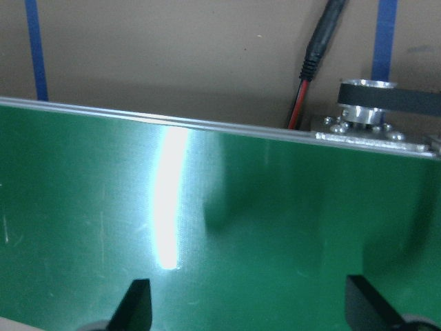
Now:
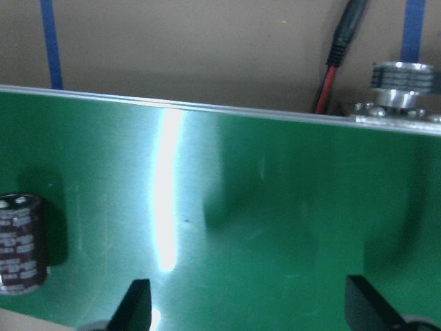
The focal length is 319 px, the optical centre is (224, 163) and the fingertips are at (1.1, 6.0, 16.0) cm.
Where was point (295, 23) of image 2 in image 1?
[270, 37]
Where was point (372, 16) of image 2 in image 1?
[344, 32]
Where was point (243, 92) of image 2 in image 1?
[220, 103]
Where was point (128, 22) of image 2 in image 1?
[111, 34]
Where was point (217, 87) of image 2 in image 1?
[194, 98]
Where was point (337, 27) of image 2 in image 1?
[309, 43]
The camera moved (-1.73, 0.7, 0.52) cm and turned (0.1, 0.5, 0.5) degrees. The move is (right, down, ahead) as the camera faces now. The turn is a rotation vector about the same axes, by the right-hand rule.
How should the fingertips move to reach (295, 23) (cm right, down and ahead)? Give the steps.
In image 1: (270, 37)
Lens distortion: small
Without the rotation = (270, 37) rotated by (-0.1, -0.5, -0.5) degrees = (266, 37)
Shift in x = 266 - 295 = -29 px
Pixels from centre = 266 - 224 = 42 px
Depth = (focal length × move right - pixels from centre × move ahead) / shift = (319 × (-1.73) - 42 × 0.52) / (-29) = (-551.87 - 21.84) / (-29) = -573.71 / (-29) = 19.8 cm
Right of the camera = (x - centre x) × depth / focal length = (295 - 224) × 19.8 / 319 = 4.4 cm
Down from the camera = (y - centre y) × depth / focal length = (23 - 163) × 19.8 / 319 = -8.7 cm
Offset = (right, down, depth) - fingertips = (4.4, -8.7, 19.8) - (1.1, 6.0, 16.0) = (3.3, -14.7, 3.8) cm
Would the fingertips close on that exact spot? no
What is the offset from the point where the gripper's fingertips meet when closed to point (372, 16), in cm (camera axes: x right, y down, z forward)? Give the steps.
In image 1: (344, 32)
Lens distortion: small
Without the rotation = (344, 32) rotated by (-0.1, -0.5, -0.5) degrees = (340, 32)
Shift in x = 340 - 372 = -32 px
Pixels from centre = 340 - 224 = 116 px
Depth = (focal length × move right - pixels from centre × move ahead) / shift = (319 × (-1.73) - 116 × 0.52) / (-32) = (-551.87 - 60.32) / (-32) = -612.19 / (-32) = 19.1 cm
Right of the camera = (x - centre x) × depth / focal length = (372 - 224) × 19.1 / 319 = 8.9 cm
Down from the camera = (y - centre y) × depth / focal length = (16 - 163) × 19.1 / 319 = -8.8 cm
Offset = (right, down, depth) - fingertips = (8.9, -8.8, 19.1) - (1.1, 6.0, 16.0) = (7.8, -14.8, 3.1) cm
Would the fingertips close on that exact spot? no
